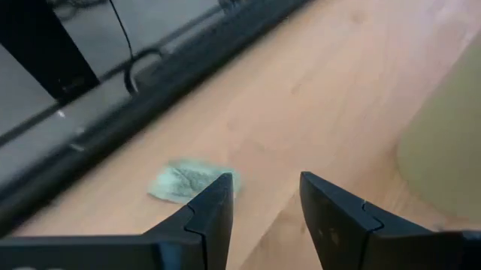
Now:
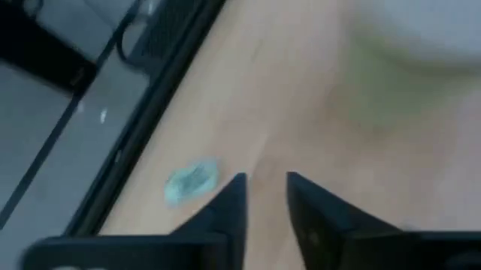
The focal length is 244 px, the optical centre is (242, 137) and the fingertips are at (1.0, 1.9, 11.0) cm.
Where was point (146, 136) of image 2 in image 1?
[130, 133]
